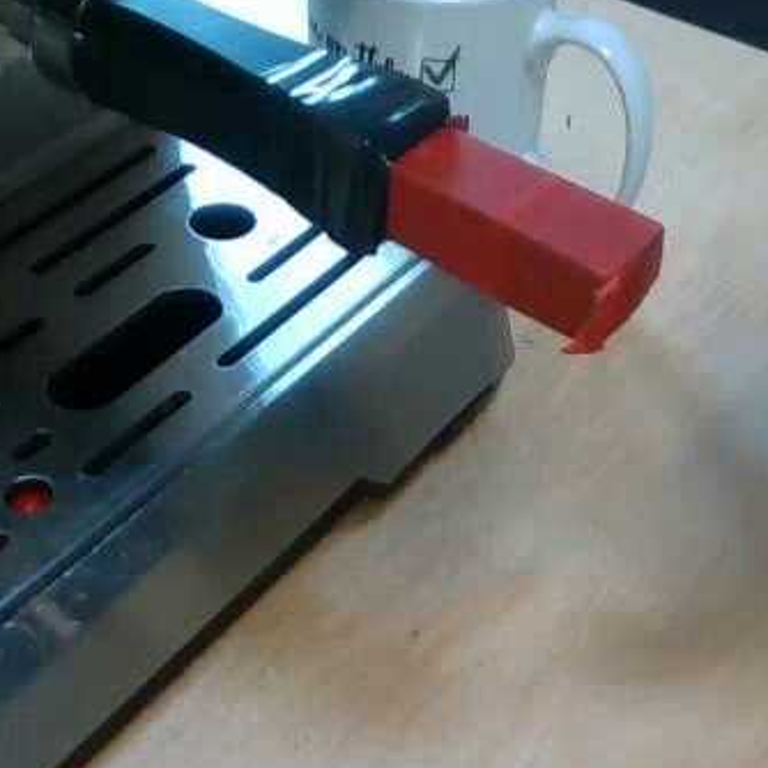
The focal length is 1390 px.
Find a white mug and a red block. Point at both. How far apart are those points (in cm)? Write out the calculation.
White mug: at (490, 65), depth ≈ 44.0 cm
Red block: at (523, 226), depth ≈ 23.3 cm
Offset across the image ≈ 10.2 cm
Depth offset = 44.0 - 23.3 = 20.7 cm
Straight-line distance = √(offset across the image² + depth offset²) = √(10.2² + 20.7²) = 23.1 cm
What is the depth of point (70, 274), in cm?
37.7
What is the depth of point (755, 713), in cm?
36.9
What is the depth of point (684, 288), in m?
0.494
